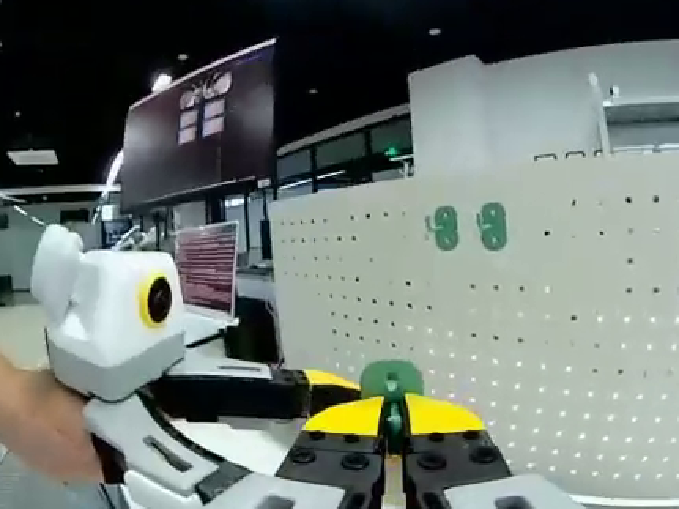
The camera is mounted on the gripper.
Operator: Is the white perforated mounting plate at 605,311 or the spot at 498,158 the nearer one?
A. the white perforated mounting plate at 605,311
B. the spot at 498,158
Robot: A
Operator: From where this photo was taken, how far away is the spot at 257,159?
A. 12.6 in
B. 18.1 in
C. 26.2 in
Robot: C
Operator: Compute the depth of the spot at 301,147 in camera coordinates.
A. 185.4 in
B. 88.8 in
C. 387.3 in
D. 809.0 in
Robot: A
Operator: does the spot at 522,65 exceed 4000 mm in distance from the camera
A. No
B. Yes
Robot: A
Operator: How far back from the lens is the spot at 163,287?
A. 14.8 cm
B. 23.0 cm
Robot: A
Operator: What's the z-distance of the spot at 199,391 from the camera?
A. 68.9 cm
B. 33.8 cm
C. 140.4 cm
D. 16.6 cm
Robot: D
